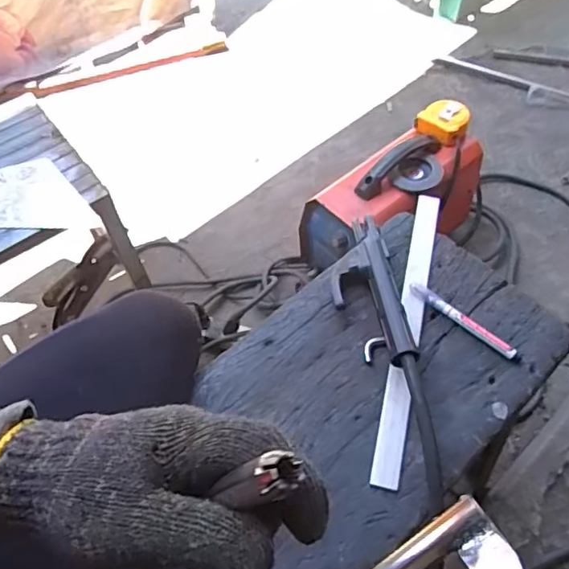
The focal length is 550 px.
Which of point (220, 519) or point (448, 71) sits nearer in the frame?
point (220, 519)

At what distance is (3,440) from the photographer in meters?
0.283

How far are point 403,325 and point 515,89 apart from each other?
1099 mm

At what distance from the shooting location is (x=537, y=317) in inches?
23.45

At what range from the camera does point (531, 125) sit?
132.0 cm

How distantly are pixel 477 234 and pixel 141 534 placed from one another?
102.7 centimetres

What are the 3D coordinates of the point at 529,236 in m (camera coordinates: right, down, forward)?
(0.513, -0.100, 1.145)

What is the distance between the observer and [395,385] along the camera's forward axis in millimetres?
550

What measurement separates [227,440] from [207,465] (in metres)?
0.016

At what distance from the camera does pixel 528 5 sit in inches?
62.37

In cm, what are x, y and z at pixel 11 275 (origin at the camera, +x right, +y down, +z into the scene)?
(-54.3, -1.8, 111.4)

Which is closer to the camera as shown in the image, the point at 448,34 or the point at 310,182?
the point at 310,182

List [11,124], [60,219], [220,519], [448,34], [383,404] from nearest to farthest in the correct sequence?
[220,519] → [383,404] → [60,219] → [11,124] → [448,34]

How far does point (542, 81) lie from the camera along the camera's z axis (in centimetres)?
139.7

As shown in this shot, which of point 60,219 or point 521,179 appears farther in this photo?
point 521,179

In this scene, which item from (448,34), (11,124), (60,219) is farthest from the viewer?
(448,34)

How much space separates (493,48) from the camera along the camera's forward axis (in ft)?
4.845

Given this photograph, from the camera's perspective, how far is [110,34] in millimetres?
1497

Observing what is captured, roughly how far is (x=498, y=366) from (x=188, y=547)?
0.414 meters

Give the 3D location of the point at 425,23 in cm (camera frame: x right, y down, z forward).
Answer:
(39.6, -73.2, 153.5)

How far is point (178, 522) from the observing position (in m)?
0.253

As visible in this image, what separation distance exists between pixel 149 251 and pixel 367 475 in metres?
0.769

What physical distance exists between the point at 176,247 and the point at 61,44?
0.707 metres
